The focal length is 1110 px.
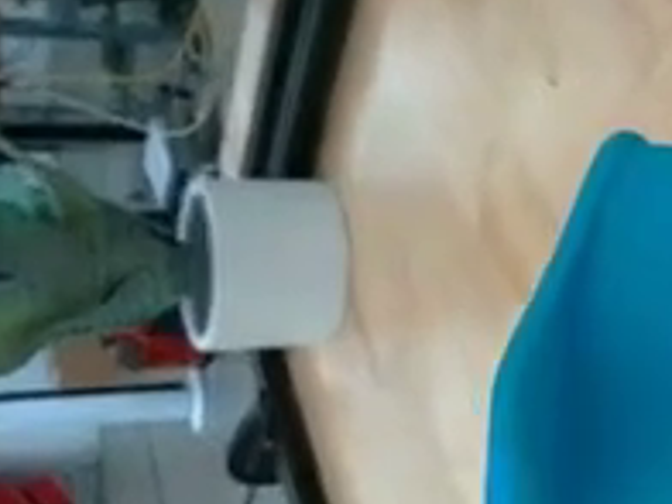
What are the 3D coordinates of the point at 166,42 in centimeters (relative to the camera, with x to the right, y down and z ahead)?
(-69.2, -84.9, 477.4)

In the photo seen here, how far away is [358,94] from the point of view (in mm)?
598

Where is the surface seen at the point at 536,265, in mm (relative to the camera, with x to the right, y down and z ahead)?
(76, 6, 418)

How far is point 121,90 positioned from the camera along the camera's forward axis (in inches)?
185.06

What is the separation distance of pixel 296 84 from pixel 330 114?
25 millimetres

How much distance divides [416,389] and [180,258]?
16.9 cm

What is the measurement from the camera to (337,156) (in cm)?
63.1

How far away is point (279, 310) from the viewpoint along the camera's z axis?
2.002 ft

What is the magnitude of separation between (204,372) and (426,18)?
4283mm

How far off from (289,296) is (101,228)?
10.4 centimetres

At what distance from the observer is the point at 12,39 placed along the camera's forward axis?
474.3 centimetres

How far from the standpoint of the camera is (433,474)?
1.683 feet

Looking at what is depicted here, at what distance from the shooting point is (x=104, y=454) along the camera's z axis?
5165 millimetres

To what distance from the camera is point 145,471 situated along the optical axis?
16.902 feet

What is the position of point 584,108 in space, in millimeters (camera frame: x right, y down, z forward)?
(85, -49, 384)

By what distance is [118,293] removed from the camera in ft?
1.954

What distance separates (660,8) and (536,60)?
7.7 cm
